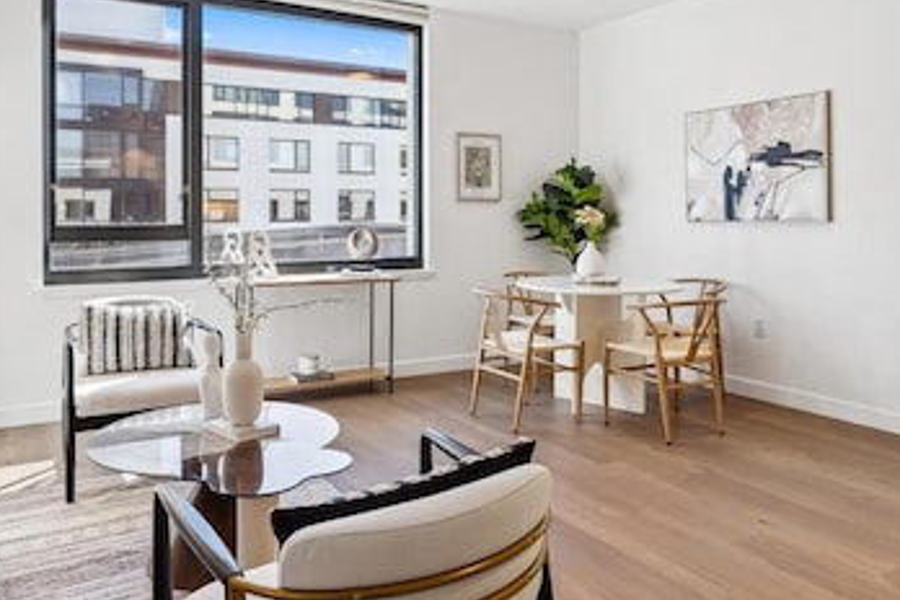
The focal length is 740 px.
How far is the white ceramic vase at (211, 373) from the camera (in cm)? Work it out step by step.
Endpoints: (208, 329), (212, 418)
True size: about 32.7 cm
Size in pixels = sqrt((212 - 208)^2 + (418 - 329)^2) = 89 px
Depth = focal length * true size / size in pixels = 740 * 32.7 / 89 = 271.9 cm
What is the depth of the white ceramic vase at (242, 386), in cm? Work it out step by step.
Endpoints: (243, 330), (242, 429)
True size: about 32.7 cm
Size in pixels = sqrt((243 - 242)^2 + (429 - 330)^2) = 99 px
Depth = focal length * true size / size in pixels = 740 * 32.7 / 99 = 244.4 cm
